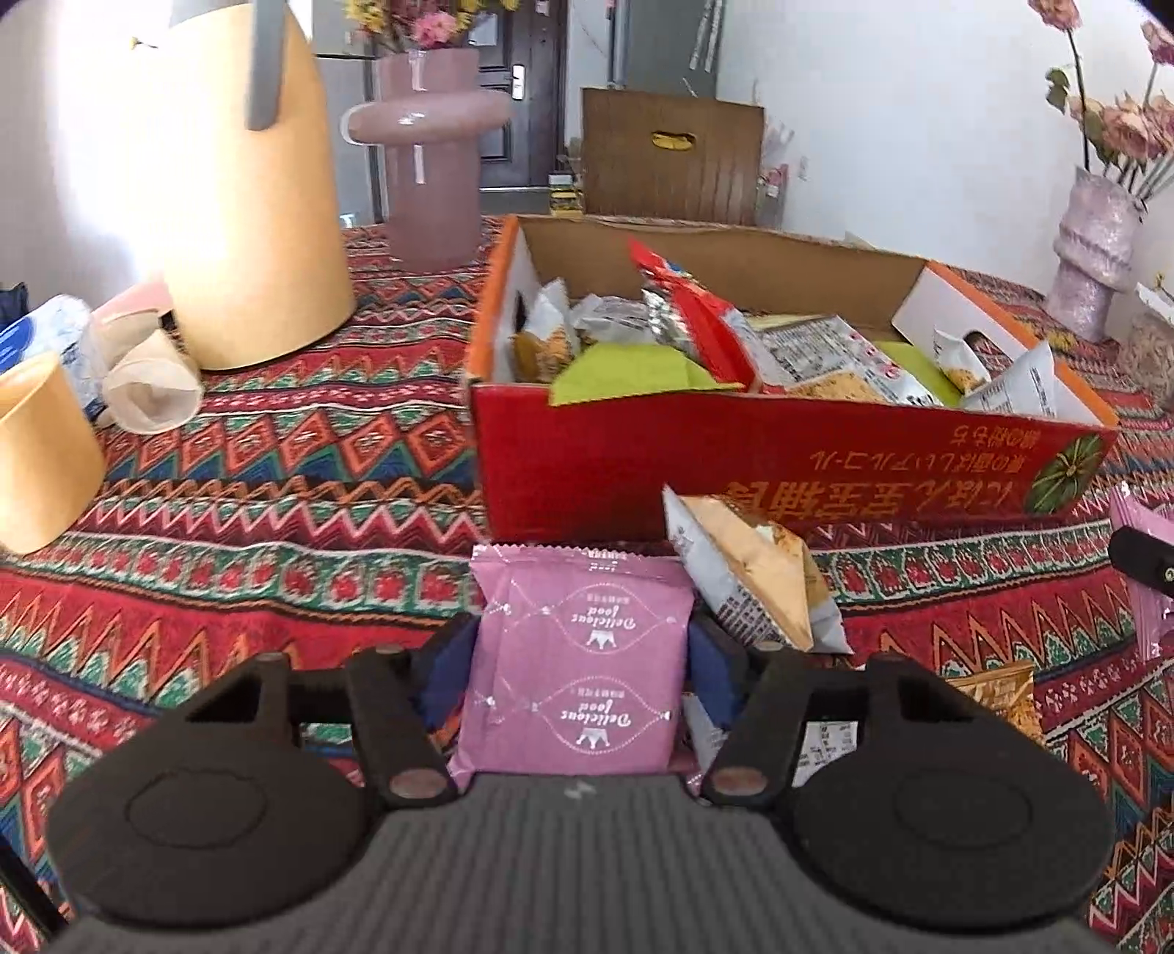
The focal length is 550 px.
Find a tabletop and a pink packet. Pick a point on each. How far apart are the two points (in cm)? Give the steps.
Tabletop: pixel (219, 470), depth ≈ 23.5 cm
Pink packet: pixel (579, 660), depth ≈ 12.0 cm
Gap in the image plane ≈ 19.0 cm
Depth gap = 23.5 − 12.0 = 11.5 cm
Distance = √(gap in the image plane² + depth gap²) = √(19.0² + 11.5²) = 22.2 cm
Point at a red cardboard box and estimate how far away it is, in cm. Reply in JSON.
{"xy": [734, 461], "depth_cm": 18.1}
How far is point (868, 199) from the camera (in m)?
1.245
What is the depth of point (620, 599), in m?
0.128
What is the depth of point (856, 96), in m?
1.160
